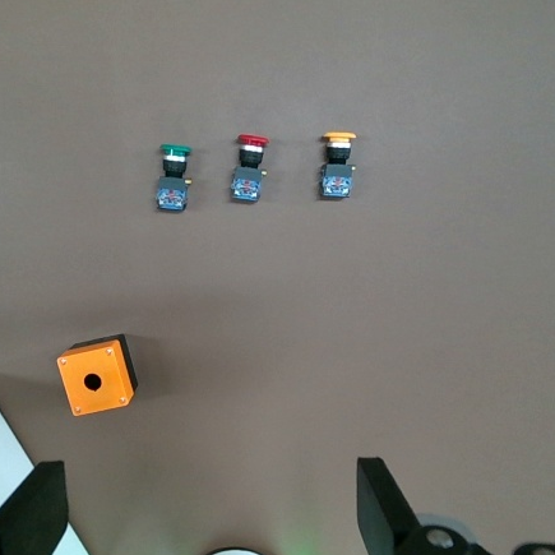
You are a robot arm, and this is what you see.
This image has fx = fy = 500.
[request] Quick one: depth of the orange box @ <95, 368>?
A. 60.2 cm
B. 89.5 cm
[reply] A. 60.2 cm
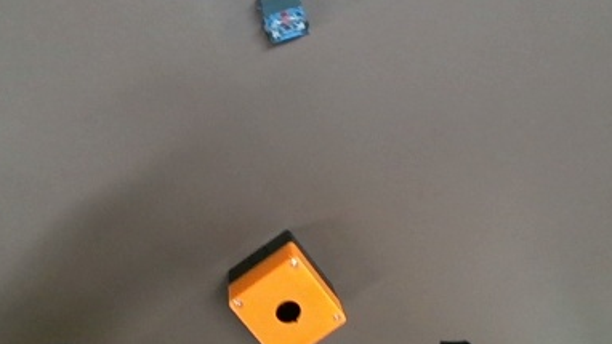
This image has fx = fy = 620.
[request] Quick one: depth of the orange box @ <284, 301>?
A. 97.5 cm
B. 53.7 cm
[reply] B. 53.7 cm
